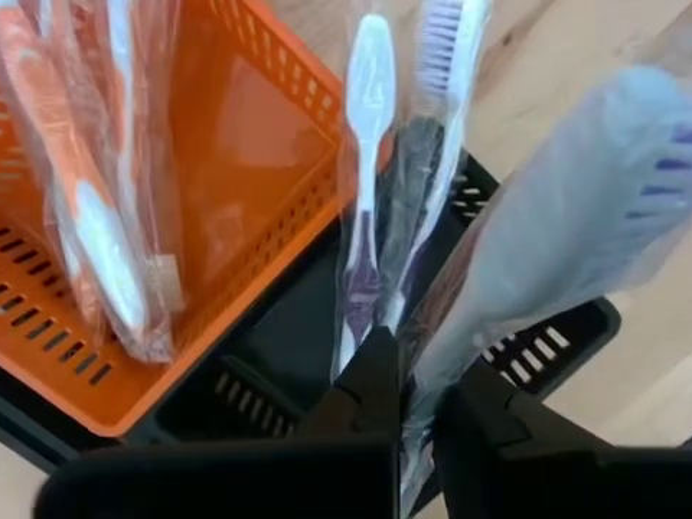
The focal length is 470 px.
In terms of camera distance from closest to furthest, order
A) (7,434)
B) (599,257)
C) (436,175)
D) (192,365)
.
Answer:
(599,257) < (436,175) < (192,365) < (7,434)

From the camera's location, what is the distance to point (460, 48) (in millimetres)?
132

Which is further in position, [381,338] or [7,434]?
[7,434]

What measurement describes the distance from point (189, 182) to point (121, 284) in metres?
0.059

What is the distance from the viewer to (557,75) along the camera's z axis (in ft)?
0.660

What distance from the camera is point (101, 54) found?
15.0cm

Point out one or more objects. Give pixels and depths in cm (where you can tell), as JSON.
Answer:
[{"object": "orange slatted plastic basket", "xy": [238, 142], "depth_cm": 20.9}, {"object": "clear-wrapped purple-handled toothbrush", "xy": [364, 188]}]

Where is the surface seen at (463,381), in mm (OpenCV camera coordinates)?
(19, 20, 76)

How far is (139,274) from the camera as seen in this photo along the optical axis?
0.179 metres

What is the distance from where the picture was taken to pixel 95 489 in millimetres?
37

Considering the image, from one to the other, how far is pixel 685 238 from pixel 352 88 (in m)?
0.189

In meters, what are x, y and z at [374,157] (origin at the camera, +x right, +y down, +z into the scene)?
(0.009, -0.030, 0.140)

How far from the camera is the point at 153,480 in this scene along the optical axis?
0.119 feet

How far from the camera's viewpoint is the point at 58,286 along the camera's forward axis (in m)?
0.201

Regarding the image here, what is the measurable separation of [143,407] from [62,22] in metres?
0.135

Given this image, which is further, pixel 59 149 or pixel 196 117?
pixel 196 117

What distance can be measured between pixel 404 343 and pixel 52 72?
0.135m

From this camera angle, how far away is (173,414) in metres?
0.194
